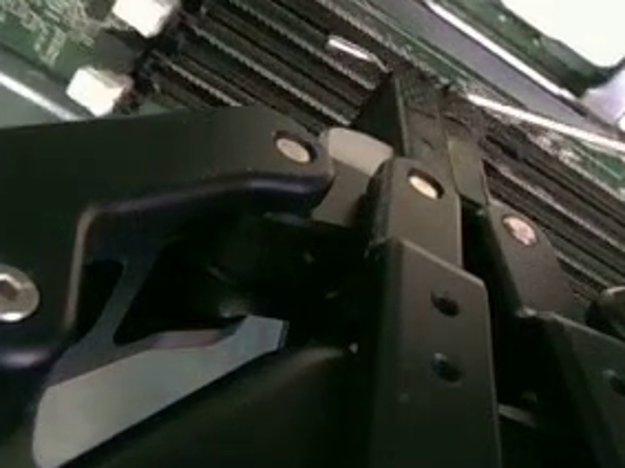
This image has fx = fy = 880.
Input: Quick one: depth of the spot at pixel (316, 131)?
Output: The depth is 180 millimetres.
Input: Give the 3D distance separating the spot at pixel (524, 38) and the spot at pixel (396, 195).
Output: Just about 67 millimetres.
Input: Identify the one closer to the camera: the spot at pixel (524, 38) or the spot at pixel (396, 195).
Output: The spot at pixel (396, 195) is closer.
